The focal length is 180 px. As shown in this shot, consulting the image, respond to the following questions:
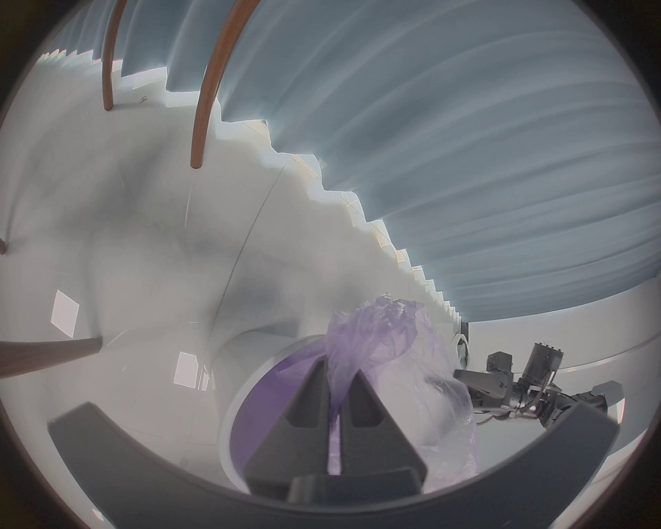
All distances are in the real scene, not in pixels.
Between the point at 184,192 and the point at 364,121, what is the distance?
48.2 centimetres

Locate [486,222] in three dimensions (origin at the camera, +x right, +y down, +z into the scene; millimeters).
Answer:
(569, -154, 507)

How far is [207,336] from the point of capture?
0.298 m

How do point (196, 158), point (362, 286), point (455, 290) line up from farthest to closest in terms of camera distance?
point (455, 290) → point (362, 286) → point (196, 158)

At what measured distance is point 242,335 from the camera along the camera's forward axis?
1.094 ft

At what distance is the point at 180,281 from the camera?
283mm

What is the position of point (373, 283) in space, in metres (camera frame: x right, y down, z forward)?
(0.169, 0.071, 0.691)

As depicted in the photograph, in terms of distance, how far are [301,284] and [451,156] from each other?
1.899 ft

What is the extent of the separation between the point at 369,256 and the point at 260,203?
0.459 meters

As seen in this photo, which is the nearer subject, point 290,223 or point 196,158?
point 196,158

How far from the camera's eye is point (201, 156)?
0.992 ft

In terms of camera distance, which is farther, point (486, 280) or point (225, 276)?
point (486, 280)

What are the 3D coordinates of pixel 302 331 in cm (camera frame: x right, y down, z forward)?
(-7.2, 17.3, 44.5)

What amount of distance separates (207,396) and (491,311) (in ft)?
6.553

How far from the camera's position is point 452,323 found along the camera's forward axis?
1.480 m

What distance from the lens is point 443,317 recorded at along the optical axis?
51.14 inches

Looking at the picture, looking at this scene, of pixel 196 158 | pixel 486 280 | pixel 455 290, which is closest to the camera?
pixel 196 158

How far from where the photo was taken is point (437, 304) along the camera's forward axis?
1.210 m

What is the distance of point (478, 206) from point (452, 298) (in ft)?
2.945

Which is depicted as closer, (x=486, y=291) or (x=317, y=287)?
(x=317, y=287)

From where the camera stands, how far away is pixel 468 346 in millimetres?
1511

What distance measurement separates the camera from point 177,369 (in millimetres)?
242

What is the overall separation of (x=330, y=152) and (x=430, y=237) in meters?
0.506
